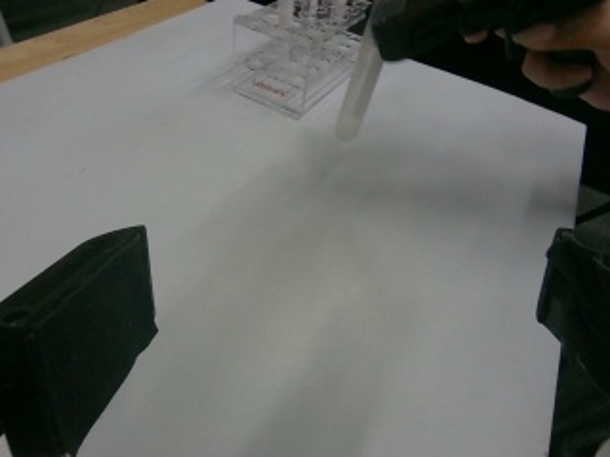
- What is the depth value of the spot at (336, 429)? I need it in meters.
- 0.210 meters
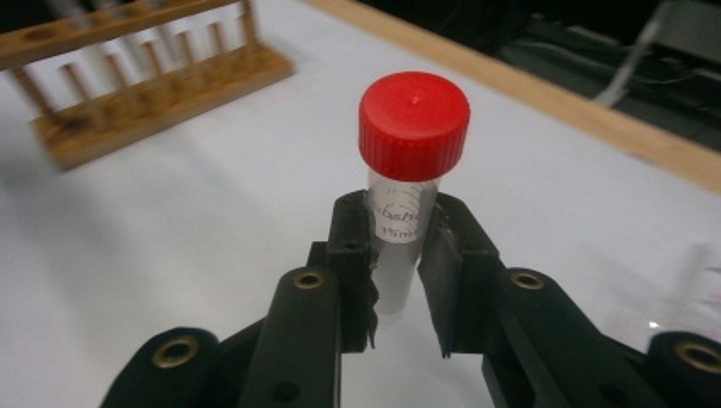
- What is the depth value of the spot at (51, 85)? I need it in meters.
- 0.380 meters
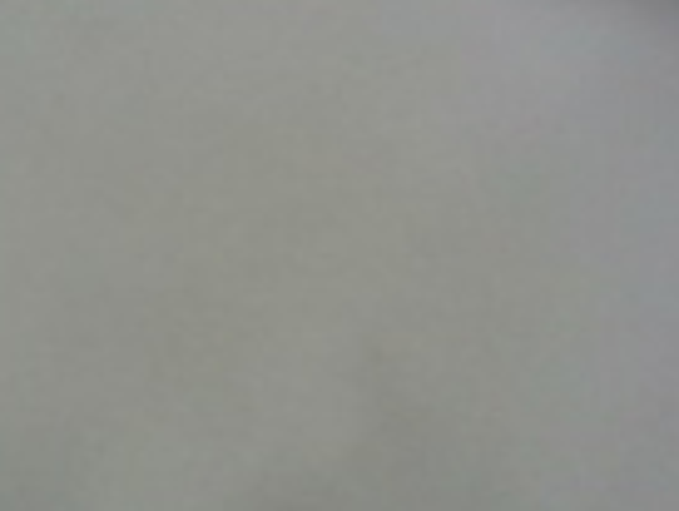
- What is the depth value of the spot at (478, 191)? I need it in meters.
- 0.329 meters
